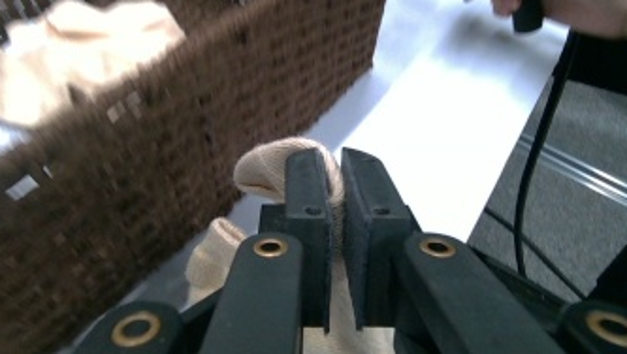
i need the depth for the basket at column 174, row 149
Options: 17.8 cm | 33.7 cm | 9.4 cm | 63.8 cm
17.8 cm
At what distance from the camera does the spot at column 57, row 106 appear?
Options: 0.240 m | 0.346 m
0.240 m
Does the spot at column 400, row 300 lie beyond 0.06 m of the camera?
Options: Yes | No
Yes
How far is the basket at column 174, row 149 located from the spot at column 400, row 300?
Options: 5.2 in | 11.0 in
5.2 in
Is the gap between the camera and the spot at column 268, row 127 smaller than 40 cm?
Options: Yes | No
Yes
